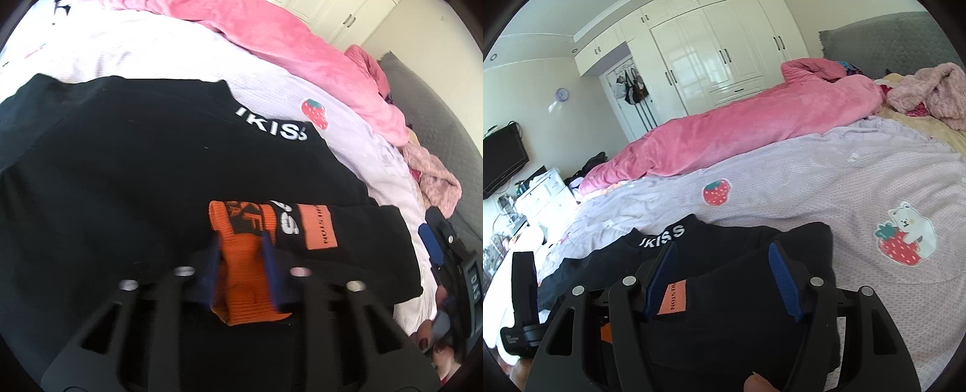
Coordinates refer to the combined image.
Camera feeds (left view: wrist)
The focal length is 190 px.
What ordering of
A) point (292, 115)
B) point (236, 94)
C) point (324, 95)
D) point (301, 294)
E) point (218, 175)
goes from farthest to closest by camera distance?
1. point (324, 95)
2. point (292, 115)
3. point (236, 94)
4. point (218, 175)
5. point (301, 294)

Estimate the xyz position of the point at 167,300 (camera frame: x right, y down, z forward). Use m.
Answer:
(-0.028, 0.041, 0.057)

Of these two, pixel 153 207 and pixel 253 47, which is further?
pixel 253 47

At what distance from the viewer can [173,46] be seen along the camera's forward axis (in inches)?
8.57

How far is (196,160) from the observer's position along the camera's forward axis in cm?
13.7

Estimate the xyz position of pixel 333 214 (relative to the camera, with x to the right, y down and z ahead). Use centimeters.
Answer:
(9.5, 2.3, 17.4)

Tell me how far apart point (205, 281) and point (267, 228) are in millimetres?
71

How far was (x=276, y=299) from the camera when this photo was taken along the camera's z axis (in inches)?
2.59

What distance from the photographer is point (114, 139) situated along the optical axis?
10.9 cm

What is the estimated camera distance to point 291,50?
0.30 metres

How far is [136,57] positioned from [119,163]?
19.4cm

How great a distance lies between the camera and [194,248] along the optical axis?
107mm

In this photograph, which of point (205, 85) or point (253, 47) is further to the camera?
point (253, 47)

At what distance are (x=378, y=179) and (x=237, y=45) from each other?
40.3 centimetres

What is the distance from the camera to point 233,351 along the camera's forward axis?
3.29 inches

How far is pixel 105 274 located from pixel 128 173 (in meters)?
0.07

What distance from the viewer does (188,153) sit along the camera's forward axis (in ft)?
0.45
